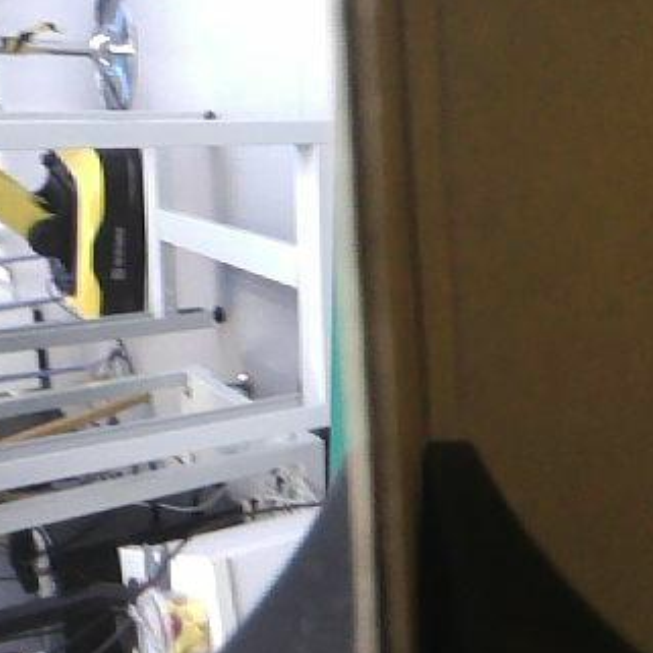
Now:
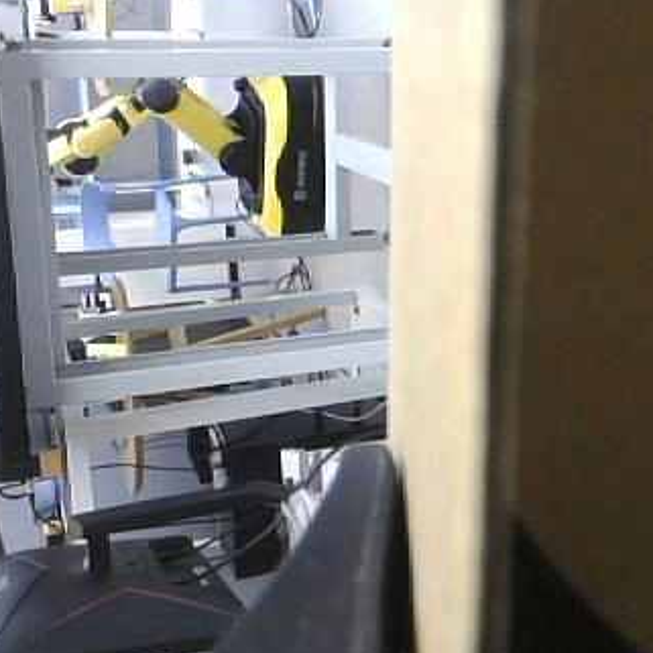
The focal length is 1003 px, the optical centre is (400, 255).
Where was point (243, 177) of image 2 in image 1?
[54, 257]
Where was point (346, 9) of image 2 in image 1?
[161, 81]
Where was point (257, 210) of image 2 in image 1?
[70, 291]
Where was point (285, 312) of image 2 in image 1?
[105, 399]
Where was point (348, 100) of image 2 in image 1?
[169, 174]
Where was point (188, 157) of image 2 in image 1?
out of view
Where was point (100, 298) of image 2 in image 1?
out of view
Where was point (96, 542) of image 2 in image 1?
out of view
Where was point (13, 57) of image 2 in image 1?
out of view
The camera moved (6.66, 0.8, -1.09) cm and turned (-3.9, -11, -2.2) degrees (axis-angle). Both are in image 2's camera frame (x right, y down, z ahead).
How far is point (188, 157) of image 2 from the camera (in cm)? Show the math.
Match in image 1: out of view, so can't triangulate
Estimated depth: about 414.7 cm
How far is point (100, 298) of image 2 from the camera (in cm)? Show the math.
Match in image 1: out of view, so can't triangulate
Estimated depth: about 360.2 cm
